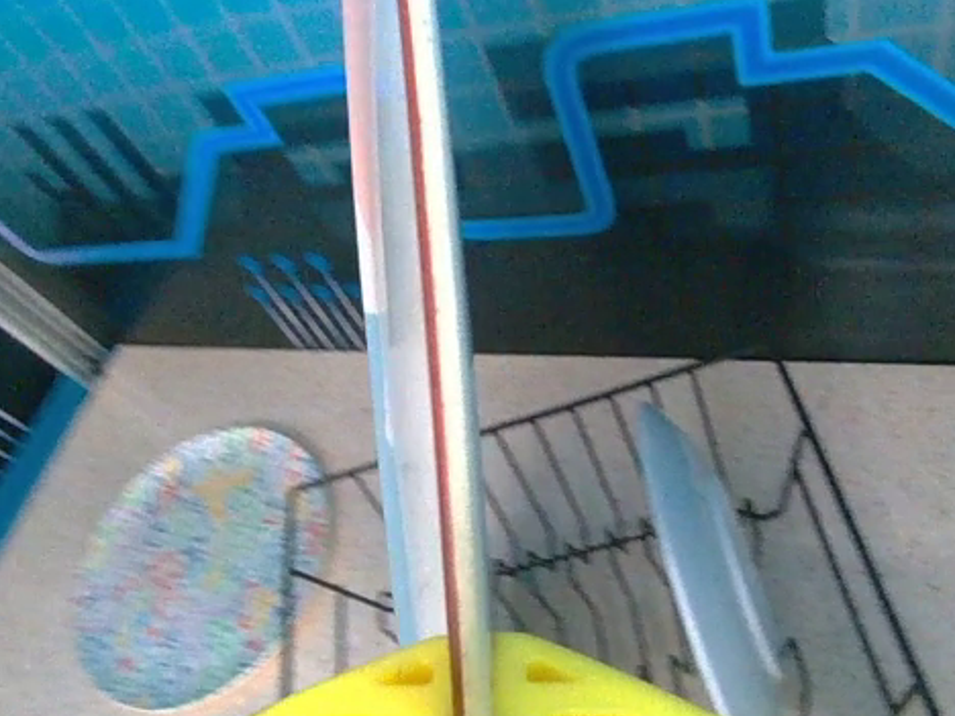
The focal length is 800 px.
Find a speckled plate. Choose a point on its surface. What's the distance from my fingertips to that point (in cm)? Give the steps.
Where the fingertips would meet: pixel (480, 676), depth ≈ 9.3 cm
Speckled plate: pixel (203, 566), depth ≈ 68.0 cm
Ahead = object depth - fingertip depth = 68.0 - 9.3 = 58.7 cm
Right of the fingertips ≈ -22.7 cm
Down from the fingertips ≈ 12.5 cm
Total distance = sqrt(ahead^2 + right^2 + down^2) = sqrt(58.7^2 + (-22.7)^2 + 12.5^2) = 64.2 cm
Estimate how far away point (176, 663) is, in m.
0.635
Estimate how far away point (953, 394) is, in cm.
53.4
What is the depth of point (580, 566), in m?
0.562
